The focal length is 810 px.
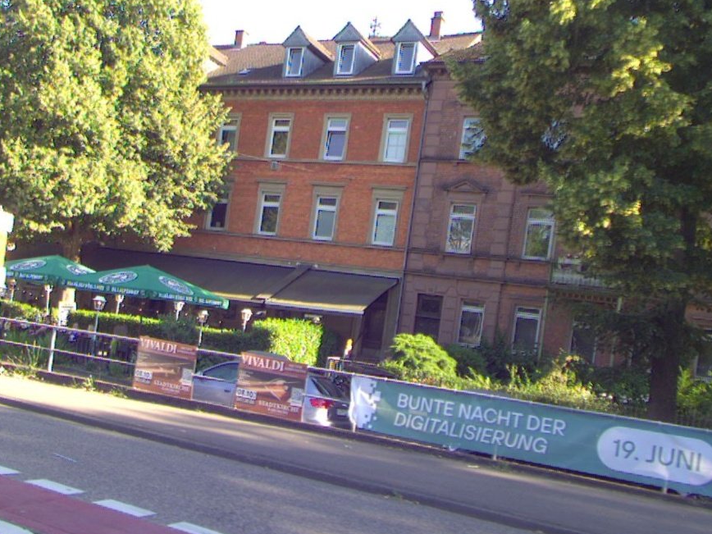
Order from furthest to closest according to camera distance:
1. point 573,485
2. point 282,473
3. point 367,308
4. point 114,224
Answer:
point 367,308, point 114,224, point 573,485, point 282,473

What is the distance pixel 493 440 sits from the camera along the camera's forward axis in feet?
35.5

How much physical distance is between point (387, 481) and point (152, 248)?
27740 millimetres

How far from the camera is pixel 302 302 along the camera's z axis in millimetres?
32292

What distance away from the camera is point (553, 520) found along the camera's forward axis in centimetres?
798

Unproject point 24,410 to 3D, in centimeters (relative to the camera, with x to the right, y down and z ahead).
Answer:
(-459, 190, 1064)

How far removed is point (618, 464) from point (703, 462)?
898 millimetres

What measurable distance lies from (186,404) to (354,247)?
75.5ft

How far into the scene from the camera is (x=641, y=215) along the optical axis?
13.2 meters

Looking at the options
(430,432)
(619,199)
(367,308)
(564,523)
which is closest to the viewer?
(564,523)

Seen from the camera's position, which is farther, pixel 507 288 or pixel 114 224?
pixel 507 288

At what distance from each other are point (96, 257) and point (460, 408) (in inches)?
1245

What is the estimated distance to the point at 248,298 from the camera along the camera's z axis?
108ft

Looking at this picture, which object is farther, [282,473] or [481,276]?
[481,276]

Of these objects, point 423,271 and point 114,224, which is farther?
point 423,271

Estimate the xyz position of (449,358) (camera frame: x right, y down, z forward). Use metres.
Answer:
(3.27, 3.21, 29.88)

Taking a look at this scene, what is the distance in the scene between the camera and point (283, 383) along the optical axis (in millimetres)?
12077

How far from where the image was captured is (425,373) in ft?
87.9

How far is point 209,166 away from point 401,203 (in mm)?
9867

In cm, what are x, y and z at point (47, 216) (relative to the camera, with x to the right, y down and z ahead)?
(-1150, -186, 2914)

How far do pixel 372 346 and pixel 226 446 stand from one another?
85.0 ft

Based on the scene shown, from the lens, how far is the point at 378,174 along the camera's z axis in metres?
35.3

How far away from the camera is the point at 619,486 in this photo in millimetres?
12170
